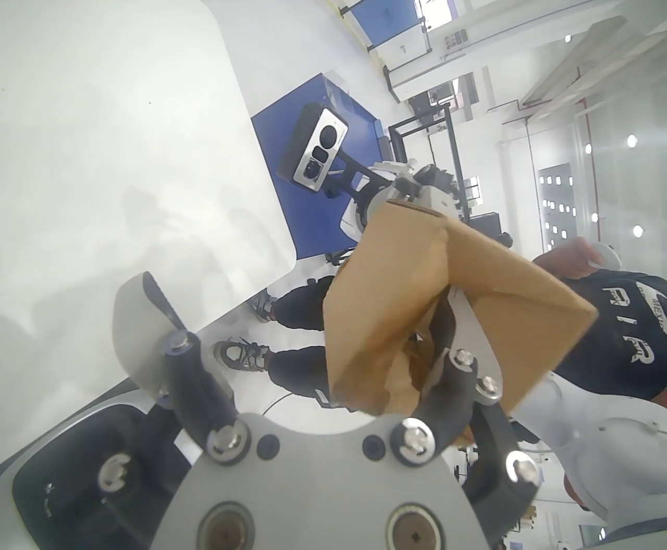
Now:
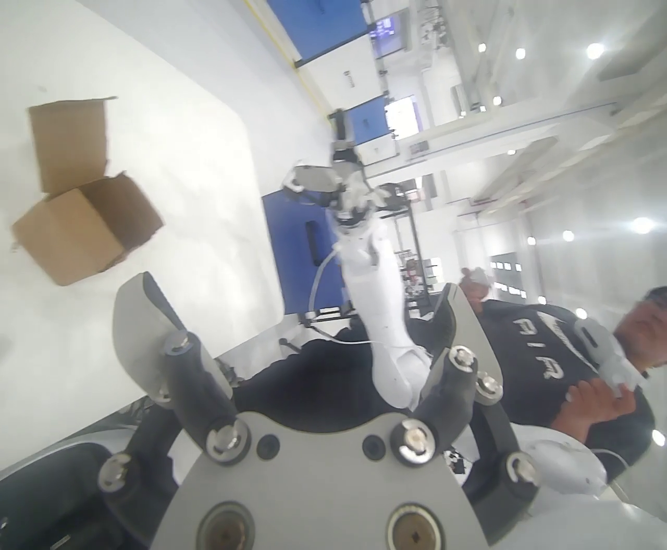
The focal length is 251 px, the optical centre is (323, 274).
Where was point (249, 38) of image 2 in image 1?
out of view
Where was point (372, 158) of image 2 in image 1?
[399, 60]
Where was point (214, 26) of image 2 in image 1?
out of view
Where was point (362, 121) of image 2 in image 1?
[384, 11]
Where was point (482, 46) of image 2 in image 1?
out of view
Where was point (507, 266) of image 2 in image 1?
[558, 181]
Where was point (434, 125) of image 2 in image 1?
[472, 8]
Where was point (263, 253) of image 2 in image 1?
[262, 190]
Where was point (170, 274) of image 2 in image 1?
[131, 232]
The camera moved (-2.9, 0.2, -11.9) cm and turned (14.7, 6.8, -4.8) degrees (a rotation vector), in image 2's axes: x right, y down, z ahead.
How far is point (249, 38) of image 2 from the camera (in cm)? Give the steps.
Match in image 1: out of view, so can't triangulate
Depth ≈ 232.5 cm
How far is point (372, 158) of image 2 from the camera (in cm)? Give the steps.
Match in image 1: (399, 60)
Lens distortion: too large to triangulate
Depth ≈ 600.5 cm
